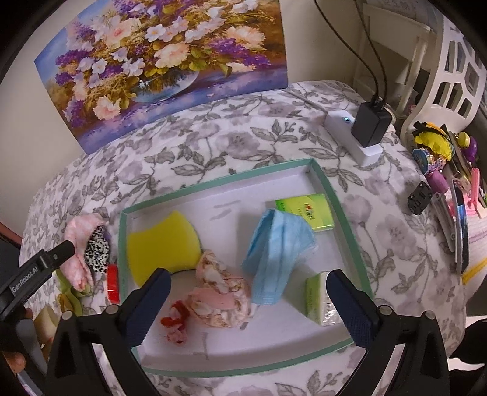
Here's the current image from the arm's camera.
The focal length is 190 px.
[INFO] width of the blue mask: 51 millimetres.
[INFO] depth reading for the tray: 248 millimetres.
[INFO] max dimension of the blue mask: 82 millimetres.
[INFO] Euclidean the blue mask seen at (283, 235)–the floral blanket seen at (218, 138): 220 millimetres.
